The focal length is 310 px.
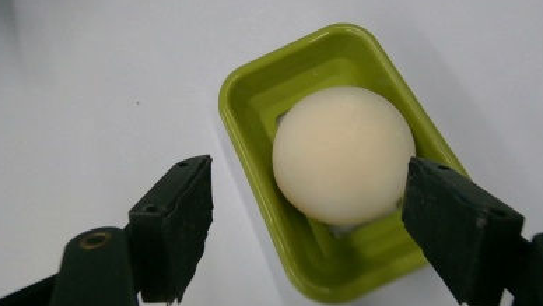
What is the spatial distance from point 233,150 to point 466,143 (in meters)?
0.14

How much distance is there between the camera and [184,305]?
0.567ft

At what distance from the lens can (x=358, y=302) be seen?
0.16m

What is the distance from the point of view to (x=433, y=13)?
0.656 feet

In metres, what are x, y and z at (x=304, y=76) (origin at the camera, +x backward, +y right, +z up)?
(-0.181, 0.020, 0.046)

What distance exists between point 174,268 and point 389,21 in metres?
0.20

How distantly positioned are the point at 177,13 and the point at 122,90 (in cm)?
7.4

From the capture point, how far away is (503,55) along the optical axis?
18.3 centimetres

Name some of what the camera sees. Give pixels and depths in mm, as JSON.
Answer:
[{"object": "small green dish", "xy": [251, 90], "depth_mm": 176}]

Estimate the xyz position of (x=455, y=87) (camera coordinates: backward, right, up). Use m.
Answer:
(-0.183, 0.113, 0.040)

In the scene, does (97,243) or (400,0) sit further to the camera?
(400,0)

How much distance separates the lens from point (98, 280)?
0.06 meters

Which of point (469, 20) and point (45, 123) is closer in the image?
point (469, 20)

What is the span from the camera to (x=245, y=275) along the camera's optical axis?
17.2cm

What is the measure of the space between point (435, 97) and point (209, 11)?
173 mm

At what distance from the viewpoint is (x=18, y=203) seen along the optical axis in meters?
0.21

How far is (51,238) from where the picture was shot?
0.655 feet

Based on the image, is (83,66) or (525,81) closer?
(525,81)
